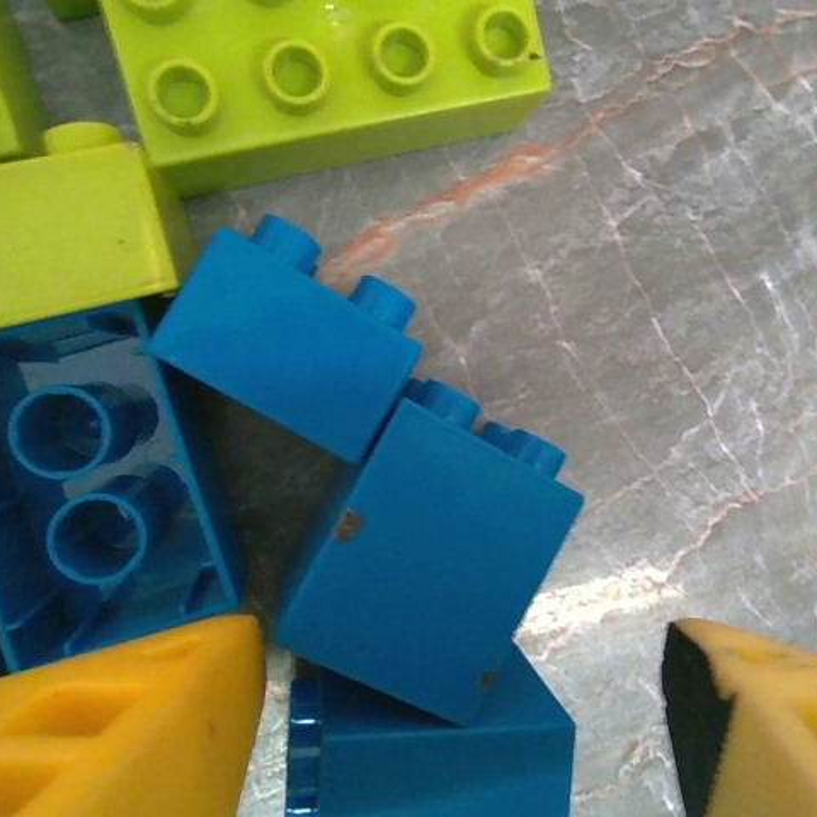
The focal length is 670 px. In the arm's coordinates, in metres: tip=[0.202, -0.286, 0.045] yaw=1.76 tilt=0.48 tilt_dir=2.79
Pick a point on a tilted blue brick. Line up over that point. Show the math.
Tilted blue brick: pixel (422, 571)
Going straight down, the gripper lands at: (456, 658)
Gap right in the picture ≈ -0.005 m
Gap up in the picture ≈ 0.013 m
Picture right, in the arm's axes = (cos(yaw), sin(yaw)) = (cos(1.76), sin(1.76)) = (-0.188, 0.982)
Picture up, in the arm's axes = (-sin(yaw), cos(yaw)) = (-0.982, -0.188)
Move = gap right × picture right + gap up × picture up = -0.005 × (-0.188, 0.982) + 0.013 × (-0.982, -0.188) = (-0.012, -0.007) m
Goal = tip + move = (0.202, -0.286) + (-0.012, -0.007) = (0.190, -0.293) m
Distance to move = √((-0.012)² + (-0.007)²) = 0.014 m
Lined up before the move (within 0.02 m)? 0.014 < 0.02, so yes
